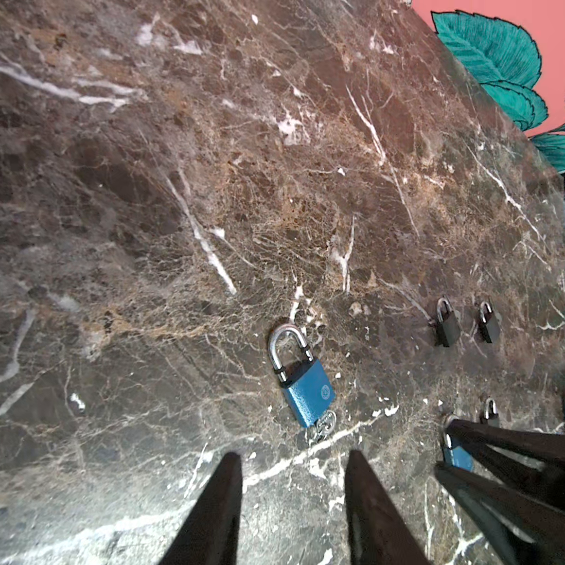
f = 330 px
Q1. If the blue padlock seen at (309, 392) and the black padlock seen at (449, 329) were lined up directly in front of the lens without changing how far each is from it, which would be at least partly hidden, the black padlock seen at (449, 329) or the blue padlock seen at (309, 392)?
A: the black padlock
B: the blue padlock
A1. A: the black padlock

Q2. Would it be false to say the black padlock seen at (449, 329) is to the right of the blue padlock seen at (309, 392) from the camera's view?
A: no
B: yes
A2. A: no

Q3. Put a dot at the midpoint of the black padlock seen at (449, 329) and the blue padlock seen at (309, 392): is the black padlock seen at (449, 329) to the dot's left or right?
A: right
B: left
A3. A: right

